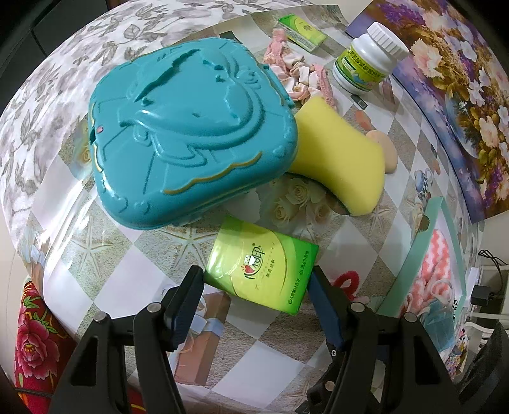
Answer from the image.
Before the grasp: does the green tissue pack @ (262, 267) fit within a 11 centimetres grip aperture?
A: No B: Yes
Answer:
B
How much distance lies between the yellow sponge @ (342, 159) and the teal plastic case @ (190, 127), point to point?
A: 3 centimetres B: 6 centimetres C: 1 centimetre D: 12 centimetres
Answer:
D
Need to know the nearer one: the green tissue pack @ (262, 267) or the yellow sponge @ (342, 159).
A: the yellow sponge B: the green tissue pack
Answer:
B
